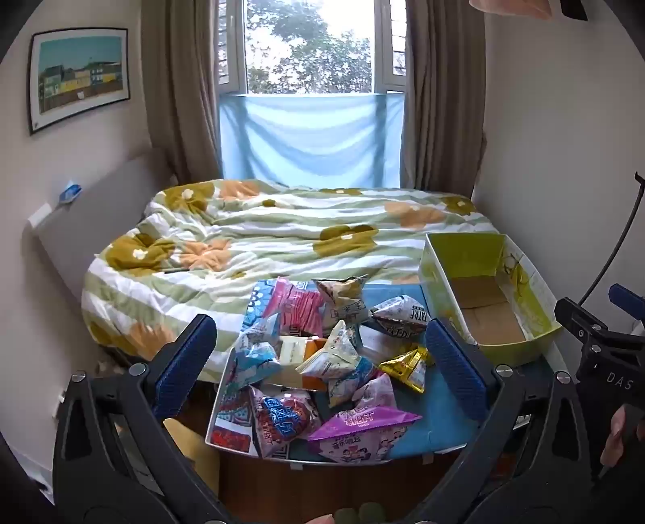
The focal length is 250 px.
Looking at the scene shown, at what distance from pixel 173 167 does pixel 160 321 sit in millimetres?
1177

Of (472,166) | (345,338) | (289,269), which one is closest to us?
(345,338)

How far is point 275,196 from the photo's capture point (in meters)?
1.42

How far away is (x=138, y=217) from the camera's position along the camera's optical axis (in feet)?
3.66

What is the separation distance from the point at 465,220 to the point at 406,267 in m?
0.57

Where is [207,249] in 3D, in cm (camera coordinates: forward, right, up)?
(109.7, -53.7, -0.8)

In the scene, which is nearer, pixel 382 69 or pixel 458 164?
pixel 382 69

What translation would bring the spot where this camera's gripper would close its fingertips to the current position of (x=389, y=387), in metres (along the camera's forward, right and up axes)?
(0.215, 0.111, -0.193)

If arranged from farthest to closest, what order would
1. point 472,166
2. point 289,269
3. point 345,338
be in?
point 472,166 > point 289,269 > point 345,338

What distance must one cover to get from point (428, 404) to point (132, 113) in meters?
1.95

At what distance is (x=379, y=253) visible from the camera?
3.290 ft

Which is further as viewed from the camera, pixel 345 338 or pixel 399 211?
pixel 399 211

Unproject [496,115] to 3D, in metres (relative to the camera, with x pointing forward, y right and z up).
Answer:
(1.042, 1.047, 0.788)

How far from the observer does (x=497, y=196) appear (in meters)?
1.21

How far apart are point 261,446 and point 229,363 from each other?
0.18 meters

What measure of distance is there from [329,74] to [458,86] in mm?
810

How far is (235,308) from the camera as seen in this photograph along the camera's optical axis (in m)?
0.83

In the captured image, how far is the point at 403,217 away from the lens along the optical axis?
47.23 inches

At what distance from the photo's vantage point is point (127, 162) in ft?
3.58

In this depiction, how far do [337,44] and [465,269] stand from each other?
1.48 m

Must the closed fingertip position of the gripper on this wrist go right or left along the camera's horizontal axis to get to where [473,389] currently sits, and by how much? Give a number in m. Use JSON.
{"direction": "right", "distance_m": 0.074}

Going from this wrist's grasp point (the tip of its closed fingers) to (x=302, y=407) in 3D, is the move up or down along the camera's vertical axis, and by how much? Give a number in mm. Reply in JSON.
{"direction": "down", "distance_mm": 209}

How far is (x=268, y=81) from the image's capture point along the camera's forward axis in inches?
52.27

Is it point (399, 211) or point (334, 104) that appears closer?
point (399, 211)

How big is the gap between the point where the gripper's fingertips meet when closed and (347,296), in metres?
0.38

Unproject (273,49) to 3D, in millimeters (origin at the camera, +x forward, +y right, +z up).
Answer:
(1192, -305, 1270)

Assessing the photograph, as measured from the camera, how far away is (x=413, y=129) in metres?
1.27
